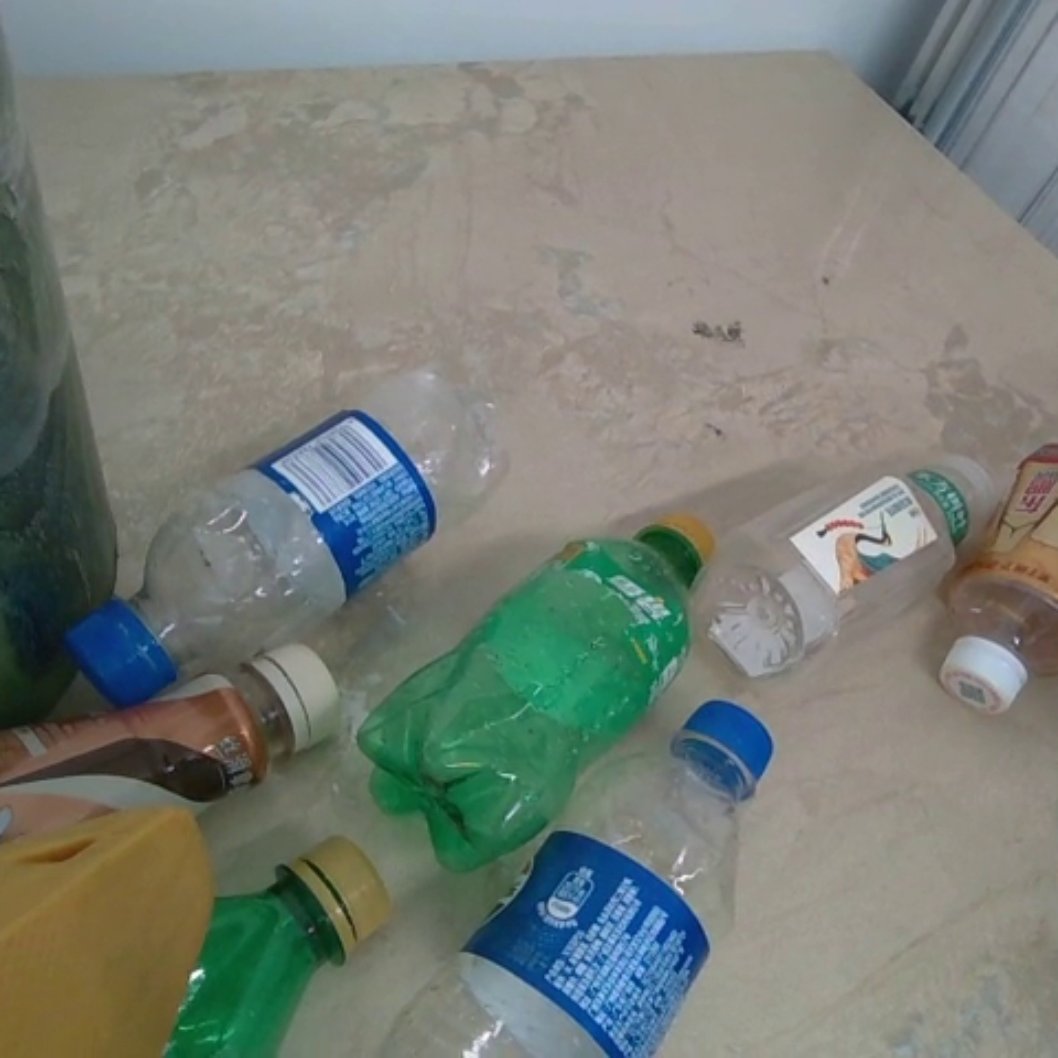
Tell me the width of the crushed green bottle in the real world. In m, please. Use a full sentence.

For the crushed green bottle, the width is 0.054 metres.

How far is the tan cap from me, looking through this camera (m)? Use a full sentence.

Looking through the camera, the tan cap is about 0.235 metres away.

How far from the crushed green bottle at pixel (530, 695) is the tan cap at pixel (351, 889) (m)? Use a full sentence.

The crushed green bottle lies at a distance from the tan cap of about 0.071 metres.

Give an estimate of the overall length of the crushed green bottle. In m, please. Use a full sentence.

Lengthwise, the crushed green bottle comes in at around 0.124 metres.

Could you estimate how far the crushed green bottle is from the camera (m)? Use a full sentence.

Seen from the camera, the crushed green bottle lies at a depth of 0.253 metres.

